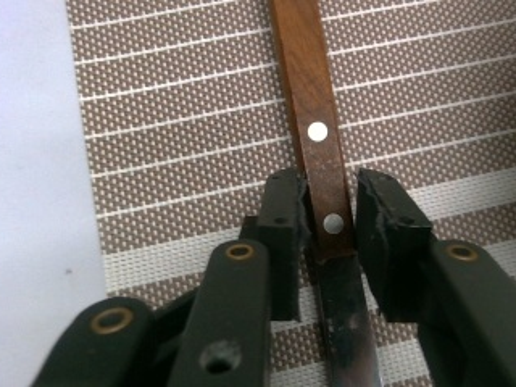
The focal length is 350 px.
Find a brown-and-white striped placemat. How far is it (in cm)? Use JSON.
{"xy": [432, 60], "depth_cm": 12.0}
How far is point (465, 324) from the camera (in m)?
0.06
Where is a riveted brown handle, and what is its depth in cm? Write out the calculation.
Position in the image: (297, 28)
Edges: (291, 131), (336, 124)
Size in pixels = √((336 - 291)² + (131 - 124)²) = 46 px
Actual size ≈ 1.3 cm
Distance from the camera = focal length · actual size / size in pixels = 350 · 1.3 / 46 = 9.9 cm
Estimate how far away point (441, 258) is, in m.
0.07
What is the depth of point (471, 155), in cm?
11.6
